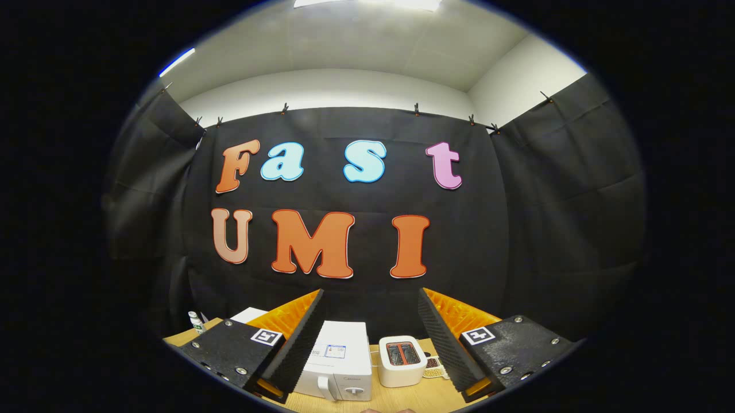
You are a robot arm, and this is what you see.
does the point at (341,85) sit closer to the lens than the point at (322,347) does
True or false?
False

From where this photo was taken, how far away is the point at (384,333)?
624 mm

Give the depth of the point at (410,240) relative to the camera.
703 mm

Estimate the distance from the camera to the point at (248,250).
689 mm

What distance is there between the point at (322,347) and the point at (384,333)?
408 mm

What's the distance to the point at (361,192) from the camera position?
737 mm

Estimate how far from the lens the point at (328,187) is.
739 mm

